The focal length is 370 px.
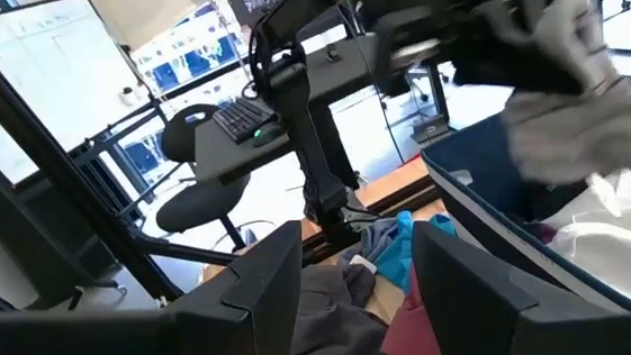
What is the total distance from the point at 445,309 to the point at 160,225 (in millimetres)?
1795

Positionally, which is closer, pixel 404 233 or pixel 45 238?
pixel 404 233

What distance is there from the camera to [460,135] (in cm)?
48.2

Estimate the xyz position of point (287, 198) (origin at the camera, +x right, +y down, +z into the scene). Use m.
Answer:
(-0.190, 0.143, 2.515)

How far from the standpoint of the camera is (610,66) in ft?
0.712

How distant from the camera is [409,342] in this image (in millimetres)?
462

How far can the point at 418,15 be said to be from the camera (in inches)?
8.60

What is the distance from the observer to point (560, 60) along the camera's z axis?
0.697 ft

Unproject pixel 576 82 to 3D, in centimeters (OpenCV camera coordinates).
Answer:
(15.8, -5.7, 21.2)

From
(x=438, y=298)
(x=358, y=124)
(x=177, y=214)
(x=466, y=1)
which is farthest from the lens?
(x=358, y=124)

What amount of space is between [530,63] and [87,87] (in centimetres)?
303.8

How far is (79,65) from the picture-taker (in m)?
2.588

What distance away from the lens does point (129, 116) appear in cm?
289.8

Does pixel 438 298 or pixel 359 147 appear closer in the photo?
pixel 438 298

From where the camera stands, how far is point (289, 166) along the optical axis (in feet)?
9.625

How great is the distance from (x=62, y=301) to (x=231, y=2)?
251.8 cm

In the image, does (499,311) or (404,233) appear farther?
(404,233)

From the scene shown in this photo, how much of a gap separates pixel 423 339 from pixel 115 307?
236.7 cm

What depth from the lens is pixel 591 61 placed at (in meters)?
0.211

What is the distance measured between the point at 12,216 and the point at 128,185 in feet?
2.710

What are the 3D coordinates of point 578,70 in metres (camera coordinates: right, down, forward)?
(0.157, -0.064, 0.209)

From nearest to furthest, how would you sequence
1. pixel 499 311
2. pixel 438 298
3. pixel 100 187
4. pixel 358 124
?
1. pixel 499 311
2. pixel 438 298
3. pixel 100 187
4. pixel 358 124

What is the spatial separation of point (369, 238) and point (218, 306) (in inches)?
26.66
